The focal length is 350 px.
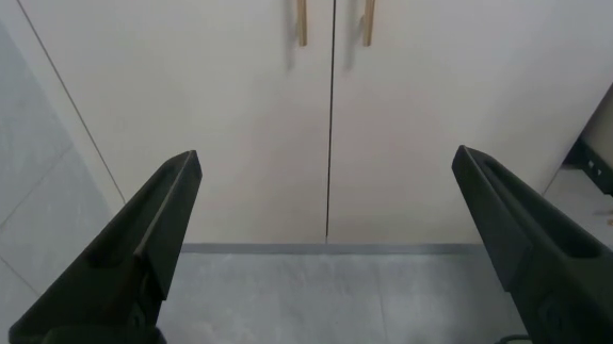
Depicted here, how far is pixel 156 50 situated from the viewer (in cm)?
48.4

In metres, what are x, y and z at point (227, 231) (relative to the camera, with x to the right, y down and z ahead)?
(-0.177, 0.132, 0.771)

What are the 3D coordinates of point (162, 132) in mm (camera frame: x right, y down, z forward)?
(-243, -66, 584)

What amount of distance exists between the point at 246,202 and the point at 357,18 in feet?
1.341

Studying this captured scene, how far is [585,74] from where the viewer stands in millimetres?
499

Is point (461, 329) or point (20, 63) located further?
point (461, 329)

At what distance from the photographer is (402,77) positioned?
50.6 centimetres

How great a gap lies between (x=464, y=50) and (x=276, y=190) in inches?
15.43

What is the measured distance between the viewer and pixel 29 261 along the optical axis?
1.686ft

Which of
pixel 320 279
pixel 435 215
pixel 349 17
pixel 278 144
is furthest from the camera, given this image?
pixel 320 279

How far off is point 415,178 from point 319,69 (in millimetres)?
281

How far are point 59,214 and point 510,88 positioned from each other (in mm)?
741

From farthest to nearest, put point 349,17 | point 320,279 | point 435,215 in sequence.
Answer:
1. point 320,279
2. point 435,215
3. point 349,17

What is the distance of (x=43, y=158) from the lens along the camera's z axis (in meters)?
0.536

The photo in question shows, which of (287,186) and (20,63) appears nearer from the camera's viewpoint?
(20,63)

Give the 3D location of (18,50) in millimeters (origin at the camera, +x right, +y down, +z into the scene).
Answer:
(-409, -173, 489)

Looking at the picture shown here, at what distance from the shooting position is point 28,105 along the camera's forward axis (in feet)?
1.660

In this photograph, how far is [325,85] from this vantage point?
51.8 cm

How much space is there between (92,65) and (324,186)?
42.4cm

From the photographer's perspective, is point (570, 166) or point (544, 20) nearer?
point (544, 20)

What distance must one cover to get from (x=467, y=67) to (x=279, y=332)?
651 millimetres

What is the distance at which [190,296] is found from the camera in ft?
2.786

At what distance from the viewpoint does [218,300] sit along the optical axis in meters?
0.841
